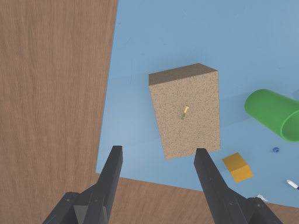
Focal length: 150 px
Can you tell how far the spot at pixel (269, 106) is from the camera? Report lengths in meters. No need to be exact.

0.27

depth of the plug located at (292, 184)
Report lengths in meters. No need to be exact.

0.43

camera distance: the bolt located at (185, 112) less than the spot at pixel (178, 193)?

Yep

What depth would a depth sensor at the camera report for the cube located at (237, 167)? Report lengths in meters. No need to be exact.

0.36

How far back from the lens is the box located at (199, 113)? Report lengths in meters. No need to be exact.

0.24

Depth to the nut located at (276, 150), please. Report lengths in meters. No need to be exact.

0.39

